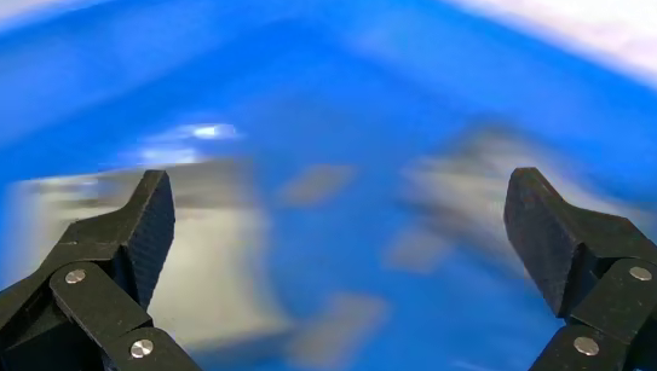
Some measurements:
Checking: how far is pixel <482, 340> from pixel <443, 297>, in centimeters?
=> 2.9 cm
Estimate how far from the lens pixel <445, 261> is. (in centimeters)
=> 31.3 cm
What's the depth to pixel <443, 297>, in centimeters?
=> 29.5 cm
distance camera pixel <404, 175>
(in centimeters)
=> 36.3 cm
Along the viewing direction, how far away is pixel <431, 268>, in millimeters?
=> 309 mm
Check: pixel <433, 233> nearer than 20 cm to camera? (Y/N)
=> N
